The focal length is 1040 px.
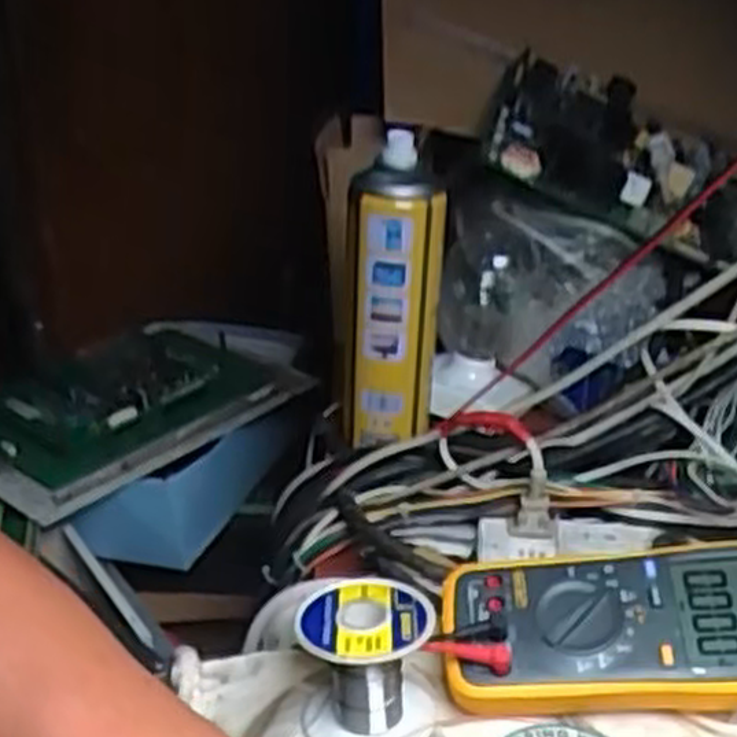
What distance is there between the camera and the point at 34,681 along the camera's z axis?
0.291 meters

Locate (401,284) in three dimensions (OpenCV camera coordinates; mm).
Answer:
(22, -50, 693)

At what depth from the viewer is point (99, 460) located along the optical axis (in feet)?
2.920

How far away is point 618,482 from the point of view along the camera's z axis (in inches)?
25.58

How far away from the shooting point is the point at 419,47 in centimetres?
95.9

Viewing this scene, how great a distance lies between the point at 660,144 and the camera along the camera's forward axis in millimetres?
867

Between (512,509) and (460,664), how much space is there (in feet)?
0.546

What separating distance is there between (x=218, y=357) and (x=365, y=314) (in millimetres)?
331

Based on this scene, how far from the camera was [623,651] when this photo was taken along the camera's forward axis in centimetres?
48.8

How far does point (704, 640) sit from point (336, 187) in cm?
49.8

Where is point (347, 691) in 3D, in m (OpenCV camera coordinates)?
(-0.010, 0.151, 0.474)

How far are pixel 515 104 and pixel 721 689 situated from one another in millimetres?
544

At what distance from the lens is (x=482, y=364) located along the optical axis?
79.7 cm

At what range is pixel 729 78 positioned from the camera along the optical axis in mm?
1090

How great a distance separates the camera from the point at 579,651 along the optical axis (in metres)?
0.491

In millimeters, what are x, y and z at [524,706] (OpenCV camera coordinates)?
(76, 163, 485)
